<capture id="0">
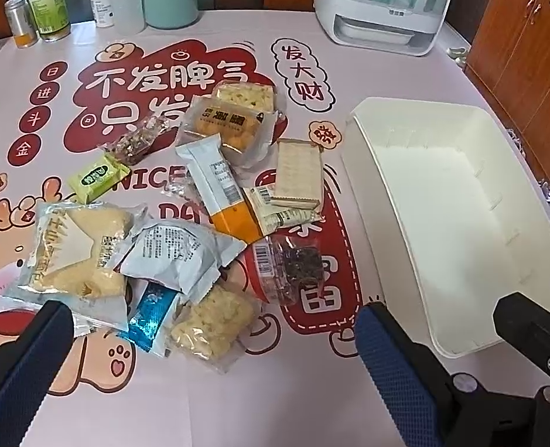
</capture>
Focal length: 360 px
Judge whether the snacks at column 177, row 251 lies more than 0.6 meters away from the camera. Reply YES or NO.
NO
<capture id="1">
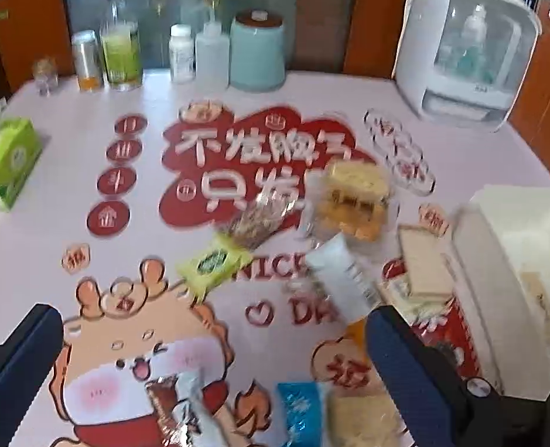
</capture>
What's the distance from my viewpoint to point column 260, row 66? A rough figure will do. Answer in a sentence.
From the lens, point column 260, row 66 is about 0.60 meters away.
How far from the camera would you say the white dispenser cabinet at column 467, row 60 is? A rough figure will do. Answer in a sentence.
The white dispenser cabinet at column 467, row 60 has a depth from the camera of 0.57 meters.
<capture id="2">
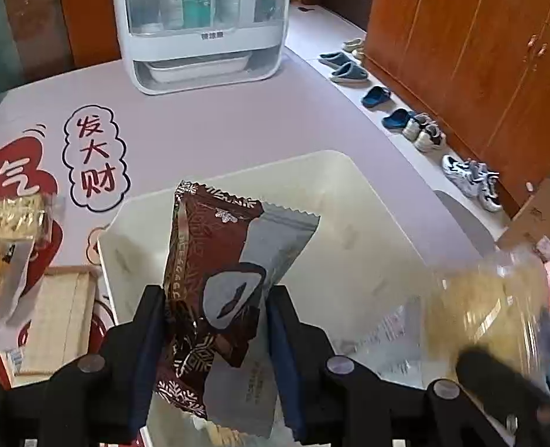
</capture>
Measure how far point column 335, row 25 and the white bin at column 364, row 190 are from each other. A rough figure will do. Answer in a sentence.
The distance separating point column 335, row 25 and the white bin at column 364, row 190 is roughly 2.73 meters.
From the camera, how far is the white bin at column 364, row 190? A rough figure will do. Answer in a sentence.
From the viewpoint of this photo, the white bin at column 364, row 190 is 0.33 meters away.
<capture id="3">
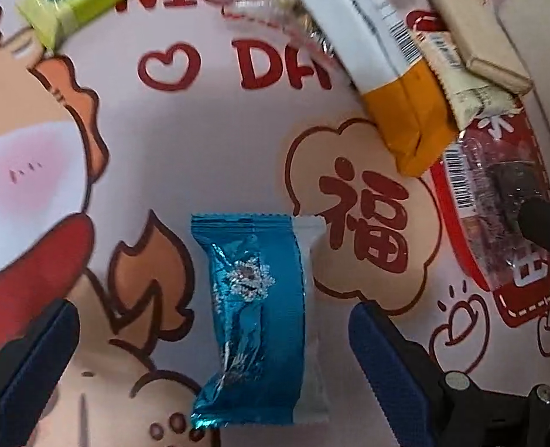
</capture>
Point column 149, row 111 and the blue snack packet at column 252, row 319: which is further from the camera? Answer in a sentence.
Of point column 149, row 111 and the blue snack packet at column 252, row 319, the one farther from the camera is point column 149, row 111.
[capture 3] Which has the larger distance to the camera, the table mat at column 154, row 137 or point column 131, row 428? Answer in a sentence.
Checking the table mat at column 154, row 137 against point column 131, row 428, the farther from the camera turns out to be the table mat at column 154, row 137.
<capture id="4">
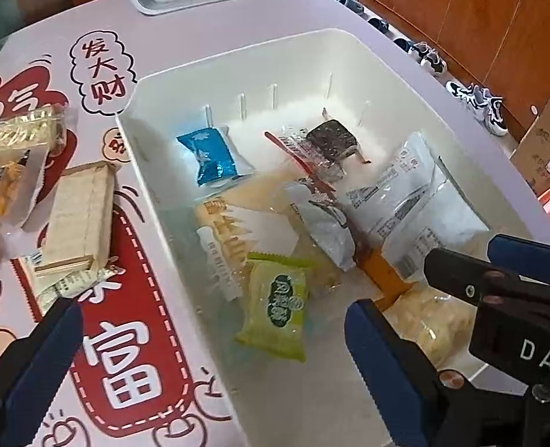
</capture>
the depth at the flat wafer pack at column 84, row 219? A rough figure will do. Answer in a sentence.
Looking through the camera, the flat wafer pack at column 84, row 219 is about 0.27 meters away.
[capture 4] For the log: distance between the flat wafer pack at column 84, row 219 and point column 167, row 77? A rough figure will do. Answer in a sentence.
Measured point to point, the flat wafer pack at column 84, row 219 and point column 167, row 77 are 0.14 meters apart.
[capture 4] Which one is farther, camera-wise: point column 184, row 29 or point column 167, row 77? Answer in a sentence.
Of point column 184, row 29 and point column 167, row 77, the one farther from the camera is point column 184, row 29.
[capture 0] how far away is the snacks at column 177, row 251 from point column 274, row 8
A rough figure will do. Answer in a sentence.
The actual distance between point column 274, row 8 and the snacks at column 177, row 251 is close to 0.66 meters.
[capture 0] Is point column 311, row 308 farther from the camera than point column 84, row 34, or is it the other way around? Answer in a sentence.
Of point column 311, row 308 and point column 84, row 34, the more distant from the viewpoint is point column 84, row 34.
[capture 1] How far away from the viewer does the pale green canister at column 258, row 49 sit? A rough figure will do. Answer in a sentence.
The camera is separated from the pale green canister at column 258, row 49 by 0.58 meters.
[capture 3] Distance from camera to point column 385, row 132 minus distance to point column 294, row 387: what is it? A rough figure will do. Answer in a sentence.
The depth gap between point column 294, row 387 and the farther point column 385, row 132 is 0.05 meters.
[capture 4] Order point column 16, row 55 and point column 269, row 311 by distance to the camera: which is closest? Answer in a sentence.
For point column 16, row 55 versus point column 269, row 311, closer to the camera is point column 269, row 311.
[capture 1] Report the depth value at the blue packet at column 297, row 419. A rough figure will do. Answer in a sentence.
The blue packet at column 297, row 419 has a depth from the camera of 0.27 meters.
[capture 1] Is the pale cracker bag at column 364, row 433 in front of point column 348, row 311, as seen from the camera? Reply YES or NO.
YES
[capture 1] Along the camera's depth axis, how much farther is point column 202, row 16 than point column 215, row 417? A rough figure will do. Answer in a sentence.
The depth of point column 202, row 16 exceeds that of point column 215, row 417 by 0.34 meters.
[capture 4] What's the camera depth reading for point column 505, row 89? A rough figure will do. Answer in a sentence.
Point column 505, row 89 appears at a camera distance of 1.39 meters.
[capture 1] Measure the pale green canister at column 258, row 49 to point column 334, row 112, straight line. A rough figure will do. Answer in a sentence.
The vector from the pale green canister at column 258, row 49 to point column 334, row 112 has a length of 0.17 meters.
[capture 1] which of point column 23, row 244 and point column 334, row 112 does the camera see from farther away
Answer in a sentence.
Between point column 23, row 244 and point column 334, row 112, the one lying at greater depth is point column 334, row 112.
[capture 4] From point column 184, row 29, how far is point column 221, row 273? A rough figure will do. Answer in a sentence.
From point column 184, row 29 to point column 221, row 273 it is 0.39 meters.
